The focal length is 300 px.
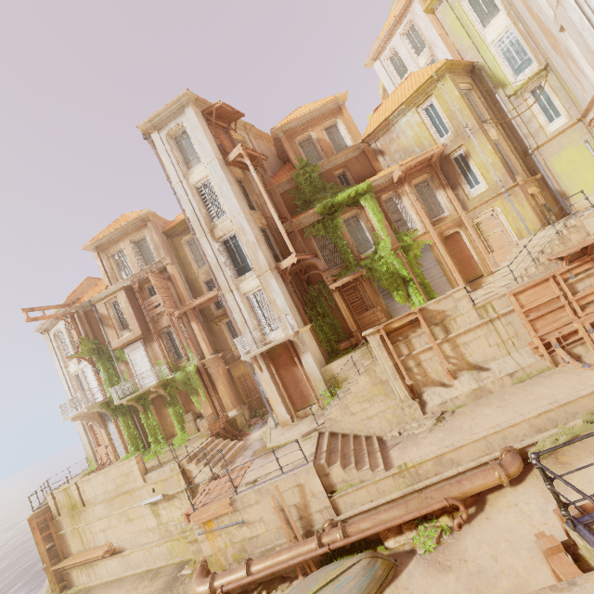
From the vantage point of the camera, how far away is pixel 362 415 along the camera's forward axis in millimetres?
13773

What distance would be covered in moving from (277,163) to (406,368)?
1979cm

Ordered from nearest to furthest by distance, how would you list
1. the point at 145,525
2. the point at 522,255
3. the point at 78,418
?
the point at 522,255 < the point at 145,525 < the point at 78,418

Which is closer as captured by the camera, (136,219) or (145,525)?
(145,525)

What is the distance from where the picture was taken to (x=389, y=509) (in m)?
10.0

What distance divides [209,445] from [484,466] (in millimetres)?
14098

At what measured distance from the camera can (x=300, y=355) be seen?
16.6 m

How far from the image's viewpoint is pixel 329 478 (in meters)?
11.1

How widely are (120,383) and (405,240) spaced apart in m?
21.8

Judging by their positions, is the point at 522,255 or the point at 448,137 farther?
the point at 448,137

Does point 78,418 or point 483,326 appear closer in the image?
point 483,326

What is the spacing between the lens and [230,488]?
1227 centimetres

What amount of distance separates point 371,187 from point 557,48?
11.0 metres

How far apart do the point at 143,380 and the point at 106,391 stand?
3.06 metres

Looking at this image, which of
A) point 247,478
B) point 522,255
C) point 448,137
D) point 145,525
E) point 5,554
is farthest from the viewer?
point 5,554

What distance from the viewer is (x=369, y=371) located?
13812 millimetres

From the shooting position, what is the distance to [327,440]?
42.5ft

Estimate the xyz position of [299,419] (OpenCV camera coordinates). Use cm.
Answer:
(13, 679, 1653)

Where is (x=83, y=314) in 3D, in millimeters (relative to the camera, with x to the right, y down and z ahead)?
(-16876, 1360, 23531)

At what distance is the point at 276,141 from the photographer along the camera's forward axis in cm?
2361

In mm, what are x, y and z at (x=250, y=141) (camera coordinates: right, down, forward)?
(-3640, -12072, 23062)

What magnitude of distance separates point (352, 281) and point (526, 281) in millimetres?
9076

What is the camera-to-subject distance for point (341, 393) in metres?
15.2
